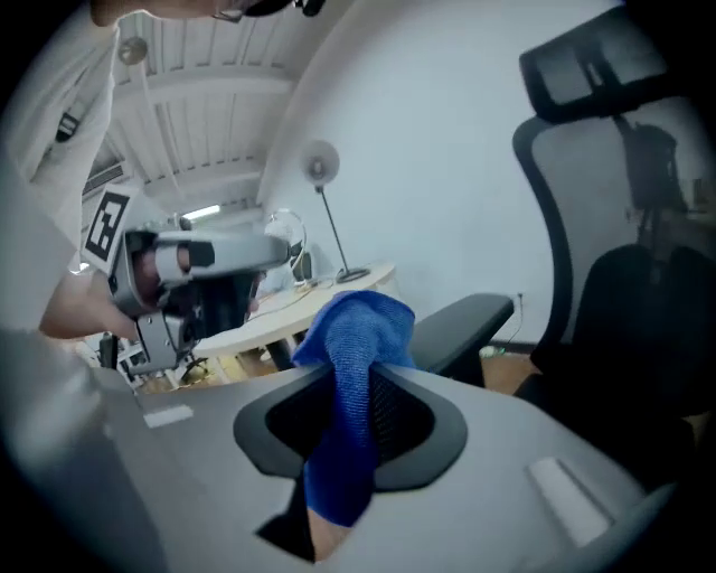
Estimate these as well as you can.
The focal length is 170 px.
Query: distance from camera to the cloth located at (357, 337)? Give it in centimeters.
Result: 9.5
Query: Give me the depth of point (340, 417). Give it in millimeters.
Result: 86
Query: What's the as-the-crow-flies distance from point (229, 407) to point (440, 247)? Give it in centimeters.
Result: 95.5
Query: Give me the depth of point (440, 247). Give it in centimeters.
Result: 83.7
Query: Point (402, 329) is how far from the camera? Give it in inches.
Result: 4.3
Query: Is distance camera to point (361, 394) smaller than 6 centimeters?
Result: Nope
